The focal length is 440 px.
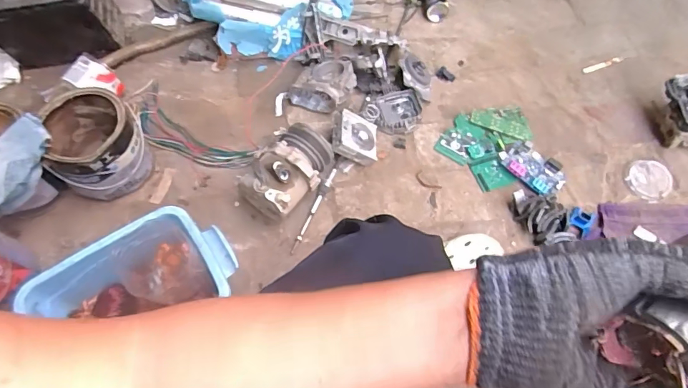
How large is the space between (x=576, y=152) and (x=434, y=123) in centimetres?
28.3

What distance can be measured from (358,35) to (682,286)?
0.849 meters

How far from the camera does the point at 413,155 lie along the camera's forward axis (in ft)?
2.955

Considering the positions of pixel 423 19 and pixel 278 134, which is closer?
pixel 278 134

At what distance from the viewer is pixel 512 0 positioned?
1.082 m

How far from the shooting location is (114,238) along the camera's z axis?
0.676 metres

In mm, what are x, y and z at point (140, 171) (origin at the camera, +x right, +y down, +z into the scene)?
(-410, -45, 895)

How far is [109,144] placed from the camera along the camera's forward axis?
0.778m

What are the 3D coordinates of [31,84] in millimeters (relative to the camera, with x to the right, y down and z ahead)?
(-726, -255, 1034)

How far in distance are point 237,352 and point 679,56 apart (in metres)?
1.129

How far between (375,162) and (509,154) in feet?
0.864

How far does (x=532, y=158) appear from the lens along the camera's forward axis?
866 millimetres

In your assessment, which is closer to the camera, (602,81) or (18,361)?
(18,361)

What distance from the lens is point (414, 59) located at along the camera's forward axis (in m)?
0.942

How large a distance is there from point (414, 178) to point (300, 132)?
239 mm

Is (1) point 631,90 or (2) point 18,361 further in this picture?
(1) point 631,90

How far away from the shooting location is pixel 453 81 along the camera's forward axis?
3.266 feet

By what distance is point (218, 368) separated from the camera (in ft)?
0.803

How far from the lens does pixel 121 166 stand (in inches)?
32.19

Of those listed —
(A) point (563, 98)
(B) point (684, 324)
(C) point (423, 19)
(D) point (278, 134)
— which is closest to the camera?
(B) point (684, 324)

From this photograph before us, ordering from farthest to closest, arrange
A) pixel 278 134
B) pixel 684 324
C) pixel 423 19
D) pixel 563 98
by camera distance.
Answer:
1. pixel 423 19
2. pixel 563 98
3. pixel 278 134
4. pixel 684 324

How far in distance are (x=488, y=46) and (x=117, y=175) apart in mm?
832

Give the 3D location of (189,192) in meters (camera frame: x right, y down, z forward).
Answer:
(-0.311, -0.002, 0.892)
